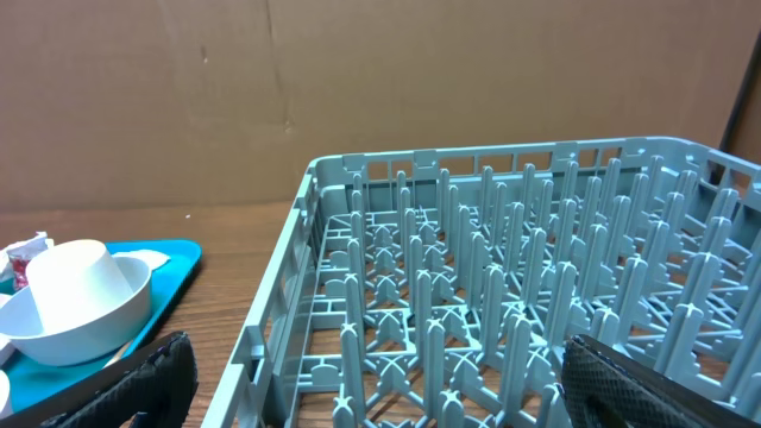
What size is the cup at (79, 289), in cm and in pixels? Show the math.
Actual size ≈ 7.3 cm
Opposite edges: (60, 245), (92, 319)
Size in pixels = sqrt((92 - 60)^2 + (319 - 245)^2) = 81 px
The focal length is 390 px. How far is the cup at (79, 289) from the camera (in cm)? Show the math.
Distance = focal length * actual size / size in pixels = 390 * 7.3 / 81 = 35.1 cm
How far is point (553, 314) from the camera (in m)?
0.300
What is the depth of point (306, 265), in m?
0.366
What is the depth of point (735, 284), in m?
0.365
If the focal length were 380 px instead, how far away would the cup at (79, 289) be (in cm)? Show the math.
Distance = focal length * actual size / size in pixels = 380 * 7.3 / 81 = 34.2 cm
